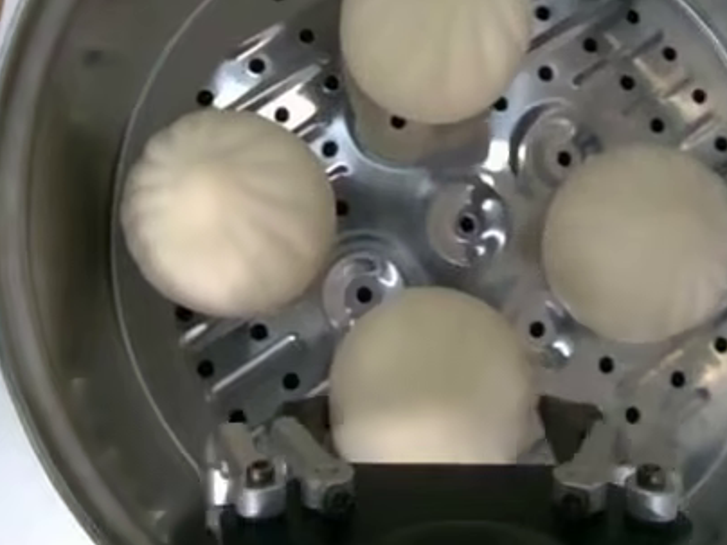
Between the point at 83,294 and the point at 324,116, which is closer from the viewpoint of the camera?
the point at 83,294

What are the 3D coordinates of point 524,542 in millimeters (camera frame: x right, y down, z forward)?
(37, 61, 131)

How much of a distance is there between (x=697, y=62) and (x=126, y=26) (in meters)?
0.231

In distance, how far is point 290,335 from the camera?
0.239 metres

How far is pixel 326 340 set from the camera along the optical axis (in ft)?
0.783

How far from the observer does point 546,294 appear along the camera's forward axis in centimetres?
23.8

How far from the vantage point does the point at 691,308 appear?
0.667 feet

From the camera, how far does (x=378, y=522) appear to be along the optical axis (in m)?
0.142

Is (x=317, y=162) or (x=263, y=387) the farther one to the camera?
(x=263, y=387)

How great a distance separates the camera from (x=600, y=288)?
8.13 inches

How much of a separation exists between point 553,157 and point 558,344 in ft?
0.257

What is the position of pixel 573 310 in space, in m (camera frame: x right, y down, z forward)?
(0.081, 0.015, 0.222)

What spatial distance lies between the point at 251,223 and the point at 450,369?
0.088m

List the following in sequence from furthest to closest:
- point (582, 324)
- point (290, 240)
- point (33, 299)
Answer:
point (582, 324), point (290, 240), point (33, 299)

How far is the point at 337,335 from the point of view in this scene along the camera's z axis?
9.41 inches

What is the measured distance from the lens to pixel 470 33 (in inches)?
8.12

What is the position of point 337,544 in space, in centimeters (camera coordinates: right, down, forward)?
(-0.6, 6.1, 13.4)

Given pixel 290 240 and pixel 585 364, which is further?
pixel 585 364

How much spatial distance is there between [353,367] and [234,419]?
5.4 centimetres

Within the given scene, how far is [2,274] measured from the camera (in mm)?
172

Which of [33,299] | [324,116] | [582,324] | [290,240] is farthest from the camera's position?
[324,116]

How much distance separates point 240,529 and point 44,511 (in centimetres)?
29.9

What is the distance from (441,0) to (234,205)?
101mm
